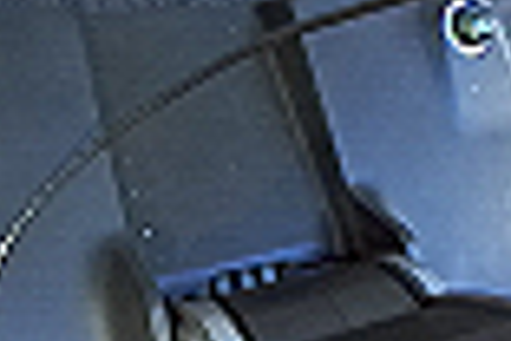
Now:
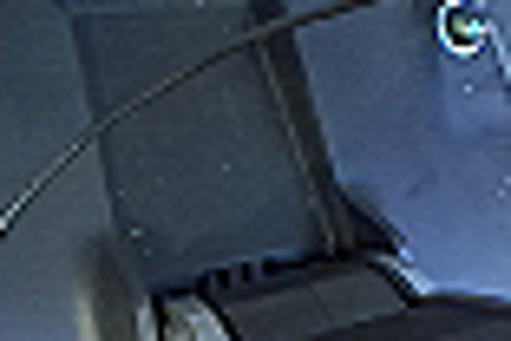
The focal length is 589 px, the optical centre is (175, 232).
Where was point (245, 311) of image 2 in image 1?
[258, 312]
